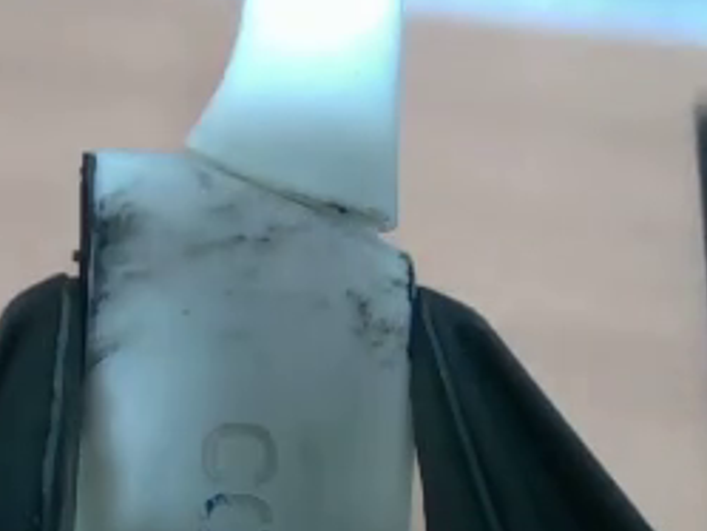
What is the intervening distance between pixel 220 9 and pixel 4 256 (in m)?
0.221

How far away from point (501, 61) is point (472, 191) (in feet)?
0.360

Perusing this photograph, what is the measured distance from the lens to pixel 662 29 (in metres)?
0.593

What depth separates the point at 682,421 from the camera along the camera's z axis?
44.5 centimetres

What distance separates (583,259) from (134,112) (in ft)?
0.878

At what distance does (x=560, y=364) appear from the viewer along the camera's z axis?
458mm

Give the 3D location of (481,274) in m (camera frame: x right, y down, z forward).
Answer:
(0.062, 0.005, 0.489)

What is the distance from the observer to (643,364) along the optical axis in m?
0.462

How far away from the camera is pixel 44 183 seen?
20.37 inches

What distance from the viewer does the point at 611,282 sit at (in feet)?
1.619

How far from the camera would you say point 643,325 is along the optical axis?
477 millimetres

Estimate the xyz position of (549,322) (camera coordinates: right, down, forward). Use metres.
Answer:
(0.092, 0.029, 0.474)

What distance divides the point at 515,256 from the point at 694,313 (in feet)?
0.288

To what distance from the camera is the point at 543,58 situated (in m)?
0.593

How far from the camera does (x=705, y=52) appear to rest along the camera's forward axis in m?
0.598

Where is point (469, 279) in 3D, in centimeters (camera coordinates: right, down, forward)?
(5.5, 0.8, 48.5)

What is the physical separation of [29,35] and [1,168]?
11.6cm
